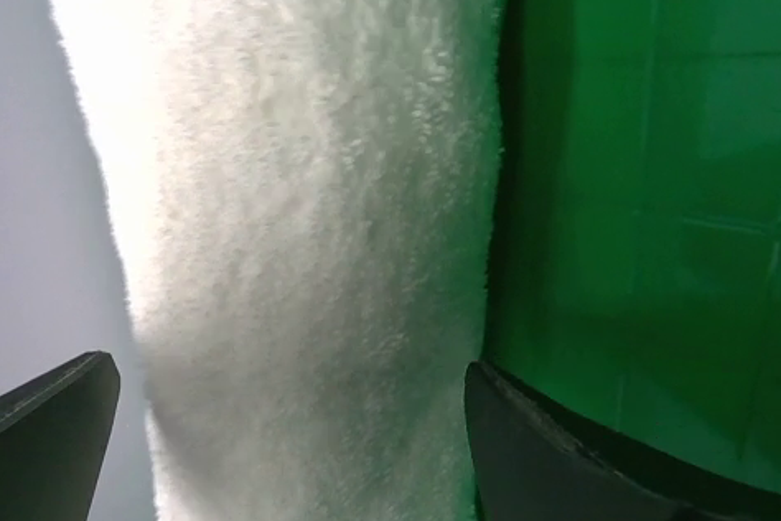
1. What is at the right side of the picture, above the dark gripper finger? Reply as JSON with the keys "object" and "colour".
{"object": "shiny surface with tile-like lines", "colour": "green"}
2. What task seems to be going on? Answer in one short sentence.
The gripper seems to be reaching to grasp a fuzzy white cloth.
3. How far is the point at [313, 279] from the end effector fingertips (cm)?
Roughly 3.2 centimeters
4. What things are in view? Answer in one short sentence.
There is a fuzzy white towel-like cloth, a shiny green tile-like surface, a plain grey surface and two dark gripper fingers.
